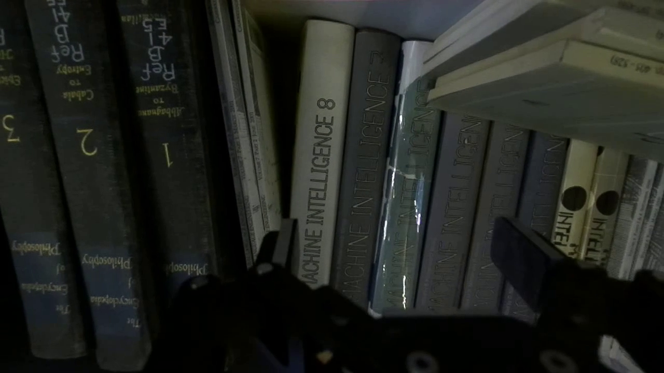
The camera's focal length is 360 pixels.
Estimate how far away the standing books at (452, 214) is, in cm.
33.5
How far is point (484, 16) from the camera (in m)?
0.19
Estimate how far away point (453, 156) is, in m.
0.31
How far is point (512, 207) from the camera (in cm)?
32.5
